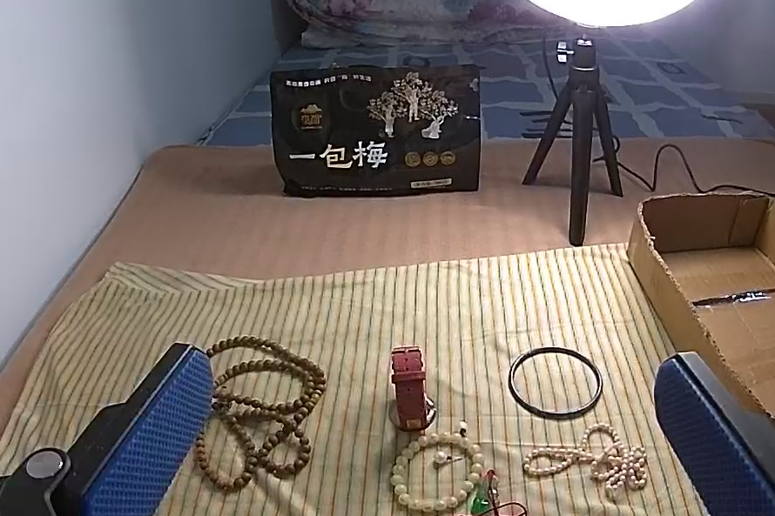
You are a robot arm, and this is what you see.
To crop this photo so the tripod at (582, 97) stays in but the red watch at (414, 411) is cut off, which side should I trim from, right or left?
left
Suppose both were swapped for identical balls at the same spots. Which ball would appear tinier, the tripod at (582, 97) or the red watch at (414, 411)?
the tripod
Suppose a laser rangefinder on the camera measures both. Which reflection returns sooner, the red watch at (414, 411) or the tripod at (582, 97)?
the red watch
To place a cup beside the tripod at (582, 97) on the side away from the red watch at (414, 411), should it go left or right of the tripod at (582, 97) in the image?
right
